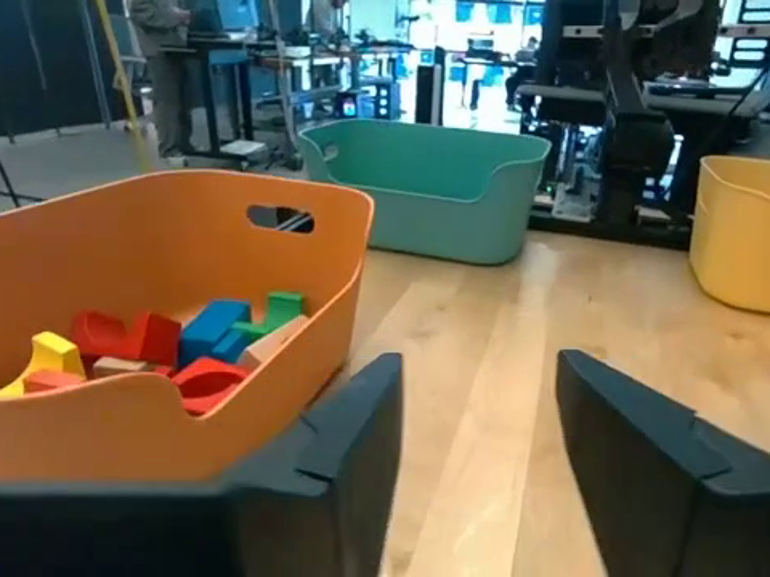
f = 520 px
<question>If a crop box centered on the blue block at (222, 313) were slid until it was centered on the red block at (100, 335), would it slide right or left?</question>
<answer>left</answer>
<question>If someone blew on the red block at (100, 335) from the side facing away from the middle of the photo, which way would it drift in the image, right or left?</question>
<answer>right</answer>
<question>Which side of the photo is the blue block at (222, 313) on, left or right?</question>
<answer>left</answer>
